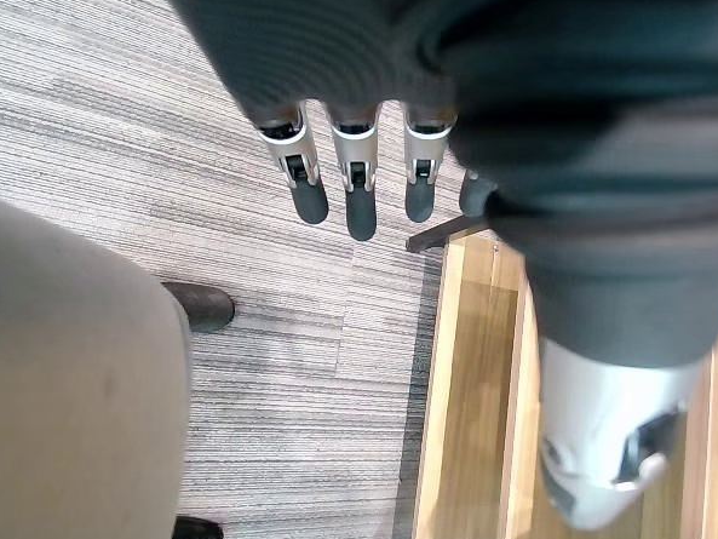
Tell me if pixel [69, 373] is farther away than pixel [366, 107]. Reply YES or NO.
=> YES.
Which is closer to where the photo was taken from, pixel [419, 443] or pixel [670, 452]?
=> It looks like pixel [670, 452] is nearer.
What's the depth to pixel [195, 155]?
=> Maybe 527 millimetres.
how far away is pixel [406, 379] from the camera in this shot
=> Estimated at 614 millimetres.
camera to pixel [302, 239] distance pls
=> Estimated at 570 millimetres.
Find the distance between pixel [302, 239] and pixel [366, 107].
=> roughly 505 millimetres
